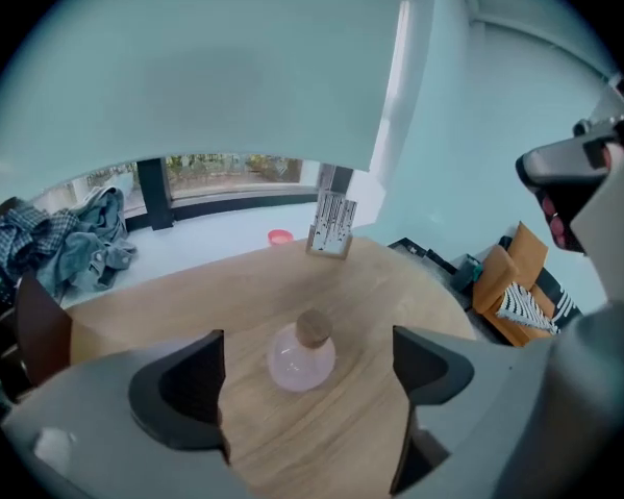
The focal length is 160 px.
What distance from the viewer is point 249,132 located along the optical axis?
1.310 feet

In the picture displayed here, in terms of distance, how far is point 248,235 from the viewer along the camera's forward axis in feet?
1.634

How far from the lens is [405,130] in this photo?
22.43 inches

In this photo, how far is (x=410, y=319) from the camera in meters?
0.259

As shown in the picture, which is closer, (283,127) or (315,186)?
(283,127)

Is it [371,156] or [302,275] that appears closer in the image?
[302,275]

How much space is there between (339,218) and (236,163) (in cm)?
63.4

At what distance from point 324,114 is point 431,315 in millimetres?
701

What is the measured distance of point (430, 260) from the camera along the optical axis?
4.898ft

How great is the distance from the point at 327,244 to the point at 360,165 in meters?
0.554

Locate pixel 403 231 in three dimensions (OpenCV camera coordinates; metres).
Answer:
(0.893, -0.176, 1.404)

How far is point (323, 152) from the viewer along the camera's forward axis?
56.7cm

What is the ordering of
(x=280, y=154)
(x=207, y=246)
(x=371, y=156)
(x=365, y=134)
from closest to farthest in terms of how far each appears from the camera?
1. (x=207, y=246)
2. (x=280, y=154)
3. (x=365, y=134)
4. (x=371, y=156)

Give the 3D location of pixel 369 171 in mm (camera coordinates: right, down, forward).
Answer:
(297, -408, 746)

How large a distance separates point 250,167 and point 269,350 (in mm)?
814

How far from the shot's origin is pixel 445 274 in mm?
1372

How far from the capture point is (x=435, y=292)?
33.6 cm

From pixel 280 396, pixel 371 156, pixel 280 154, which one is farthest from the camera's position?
pixel 371 156

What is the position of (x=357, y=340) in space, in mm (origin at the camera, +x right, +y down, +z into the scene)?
(70, 139, 215)

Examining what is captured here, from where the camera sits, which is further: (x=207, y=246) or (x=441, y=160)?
(x=441, y=160)

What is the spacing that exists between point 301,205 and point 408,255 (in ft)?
4.164

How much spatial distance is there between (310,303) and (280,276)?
8.0 centimetres

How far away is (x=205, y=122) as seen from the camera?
31.6 cm
